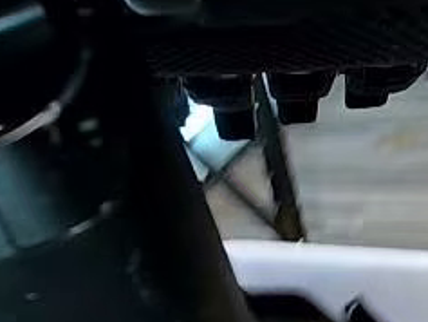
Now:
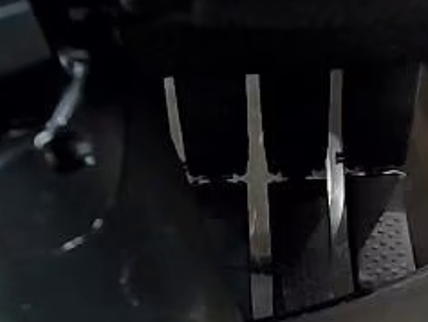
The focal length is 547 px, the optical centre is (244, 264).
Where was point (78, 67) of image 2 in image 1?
on the gripper
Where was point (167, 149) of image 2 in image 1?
on the gripper
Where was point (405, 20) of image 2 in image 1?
on the gripper
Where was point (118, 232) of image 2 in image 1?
on the gripper
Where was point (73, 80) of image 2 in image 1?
on the gripper
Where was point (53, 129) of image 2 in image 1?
on the gripper
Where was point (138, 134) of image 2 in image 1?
on the gripper
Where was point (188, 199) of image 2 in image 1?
on the gripper
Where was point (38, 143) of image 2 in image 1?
on the gripper
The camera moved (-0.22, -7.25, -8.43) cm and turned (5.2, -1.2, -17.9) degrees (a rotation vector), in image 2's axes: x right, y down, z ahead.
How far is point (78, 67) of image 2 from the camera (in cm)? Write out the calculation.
In image 1: it moves with the camera, so can't triangulate
Estimated depth ≈ 5.2 cm
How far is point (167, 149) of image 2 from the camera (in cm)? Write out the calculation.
In image 1: it moves with the camera, so can't triangulate
Estimated depth ≈ 6.2 cm
